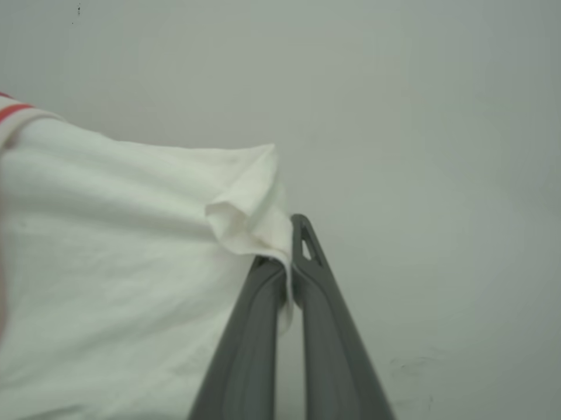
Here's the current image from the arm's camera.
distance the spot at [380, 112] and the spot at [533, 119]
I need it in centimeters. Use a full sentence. Measured point to point, the spot at [380, 112] and the spot at [533, 119] are 20.1 cm apart.
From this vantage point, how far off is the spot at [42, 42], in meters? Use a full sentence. Relative to the camera, the spot at [42, 42] sits at a depth of 0.361 m.
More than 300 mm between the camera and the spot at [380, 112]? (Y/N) Y
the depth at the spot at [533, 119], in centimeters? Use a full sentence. The range from the camera to the spot at [533, 119] is 35.4 cm.
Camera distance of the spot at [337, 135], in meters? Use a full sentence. The estimated depth of the spot at [337, 135] from the camera is 0.383 m.
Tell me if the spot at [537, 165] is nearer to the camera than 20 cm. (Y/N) N
